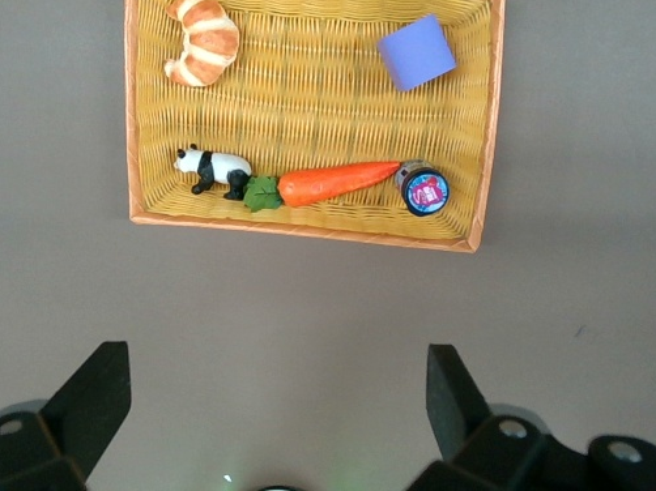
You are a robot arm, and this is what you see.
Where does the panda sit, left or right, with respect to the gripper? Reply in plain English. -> The lateral correction needed for the panda is to the left.
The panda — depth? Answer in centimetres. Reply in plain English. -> The picture puts the panda at a depth of 58.5 cm.
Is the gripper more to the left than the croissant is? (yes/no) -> No
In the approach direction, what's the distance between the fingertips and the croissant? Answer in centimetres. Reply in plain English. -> The croissant lies ahead of the gripper tips, along the gripper axis, by 39.6 cm.
